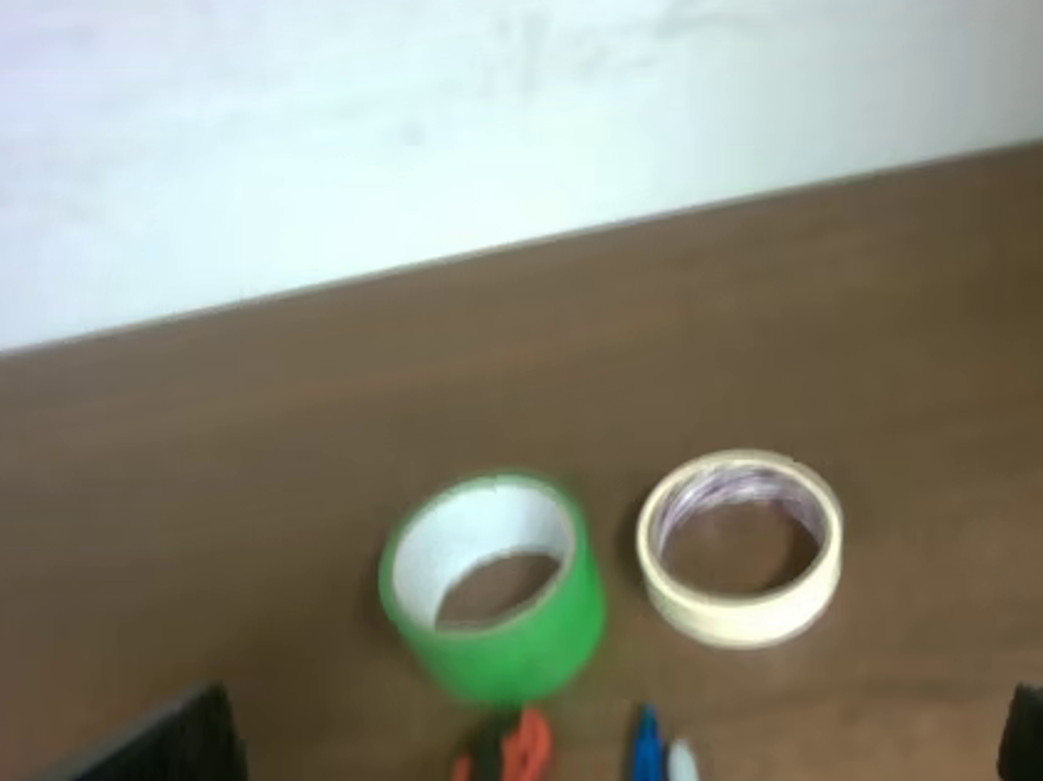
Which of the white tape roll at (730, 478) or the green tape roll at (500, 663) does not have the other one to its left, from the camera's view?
the green tape roll
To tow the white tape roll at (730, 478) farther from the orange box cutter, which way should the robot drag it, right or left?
right
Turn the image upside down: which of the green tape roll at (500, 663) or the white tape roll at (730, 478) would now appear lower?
the white tape roll
